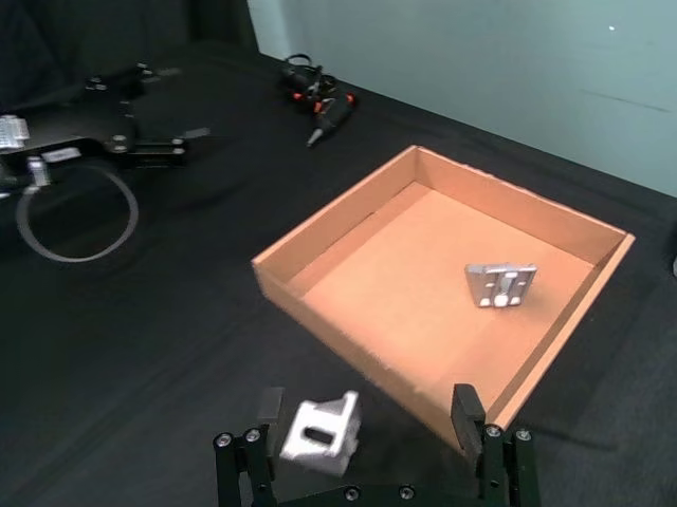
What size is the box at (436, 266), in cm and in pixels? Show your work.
Actual span ≈ 20.1 cm
Edge pixels: (338, 198), (557, 351)
Apparent span = sqrt((557 - 338)^2 + (351 - 198)^2) = 267 px
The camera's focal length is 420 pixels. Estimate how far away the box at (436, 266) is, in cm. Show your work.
Distance = focal length * actual span / apparent span = 420 * 20.1 / 267 = 31.6 cm
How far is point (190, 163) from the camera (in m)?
0.48
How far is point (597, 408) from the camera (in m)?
0.26
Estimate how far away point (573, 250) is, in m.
0.34
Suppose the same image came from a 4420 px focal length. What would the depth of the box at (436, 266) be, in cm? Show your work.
Distance = focal length * actual span / apparent span = 4420 * 20.1 / 267 = 332.7 cm
